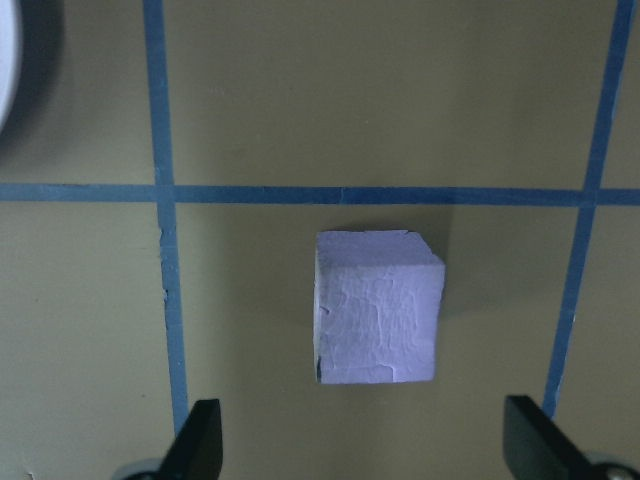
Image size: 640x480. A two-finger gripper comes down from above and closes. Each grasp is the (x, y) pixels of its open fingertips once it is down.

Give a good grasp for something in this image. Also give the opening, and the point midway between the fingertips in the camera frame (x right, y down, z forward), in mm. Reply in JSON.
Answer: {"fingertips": [[297, 299], [442, 299]], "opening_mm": 77, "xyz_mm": [24, 33, 244]}

